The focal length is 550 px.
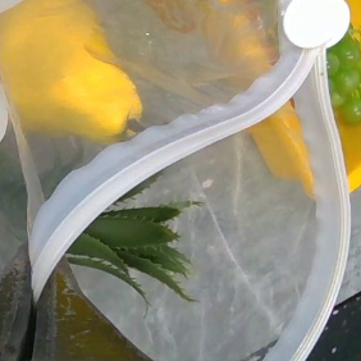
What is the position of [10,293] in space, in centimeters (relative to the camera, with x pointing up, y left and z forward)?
(-2.2, 3.2, 10.1)

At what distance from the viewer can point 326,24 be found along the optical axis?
0.536ft

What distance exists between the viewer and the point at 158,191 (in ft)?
1.290

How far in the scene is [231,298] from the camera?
1.386ft

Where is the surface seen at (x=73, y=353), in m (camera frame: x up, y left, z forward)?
(-0.024, 0.015, 0.076)

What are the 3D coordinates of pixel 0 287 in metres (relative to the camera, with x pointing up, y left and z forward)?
(-0.021, 0.035, 0.104)

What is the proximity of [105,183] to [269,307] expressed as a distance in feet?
1.121

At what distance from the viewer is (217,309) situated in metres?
0.416

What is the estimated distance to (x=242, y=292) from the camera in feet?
1.400

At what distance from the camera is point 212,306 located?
414mm

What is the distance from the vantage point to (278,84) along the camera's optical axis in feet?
0.518

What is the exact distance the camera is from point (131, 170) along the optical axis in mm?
123

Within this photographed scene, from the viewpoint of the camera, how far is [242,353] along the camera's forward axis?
1.402 ft
